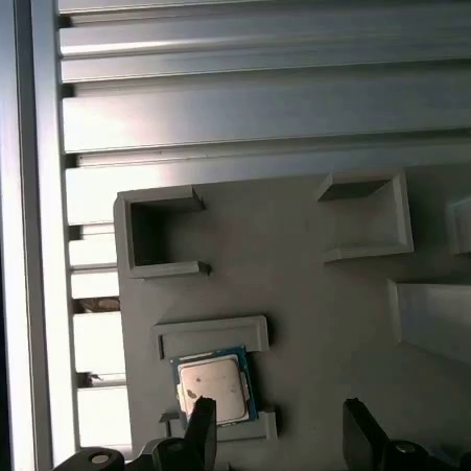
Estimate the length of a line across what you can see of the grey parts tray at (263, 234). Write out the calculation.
Physical span ≈ 15.4 cm
Opposite edges: (319, 175), (341, 469)
Apparent span = √((341 − 319)² + (469 − 175)²) = 295 px
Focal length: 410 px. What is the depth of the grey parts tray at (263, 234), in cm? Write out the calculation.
Distance = focal length × physical span ÷ apparent span = 410 × 15.4 ÷ 295 = 21.4 cm
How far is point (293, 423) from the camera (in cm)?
21.4
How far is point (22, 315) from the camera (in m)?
0.22
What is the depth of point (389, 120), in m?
0.23
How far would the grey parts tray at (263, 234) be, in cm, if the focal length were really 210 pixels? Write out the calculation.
Distance = focal length × physical span ÷ apparent span = 210 × 15.4 ÷ 295 = 11.0 cm
